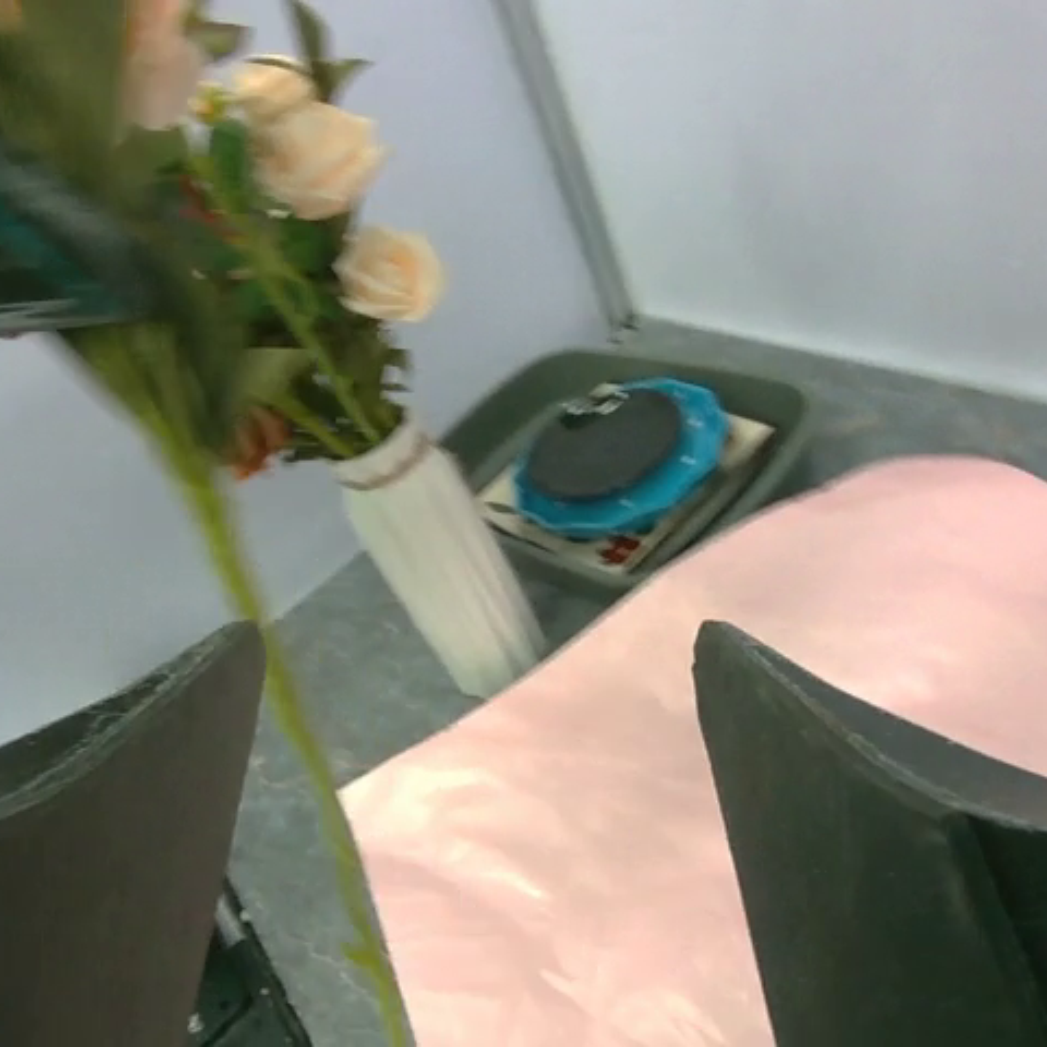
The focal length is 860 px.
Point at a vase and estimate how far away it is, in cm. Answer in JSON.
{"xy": [408, 500], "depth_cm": 55.5}
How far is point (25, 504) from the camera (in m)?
0.761
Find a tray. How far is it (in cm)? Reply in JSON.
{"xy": [496, 430], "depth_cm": 89.8}
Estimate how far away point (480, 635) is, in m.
0.628
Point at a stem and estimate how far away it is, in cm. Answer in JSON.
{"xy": [350, 888], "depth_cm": 58.9}
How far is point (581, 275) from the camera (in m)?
1.028
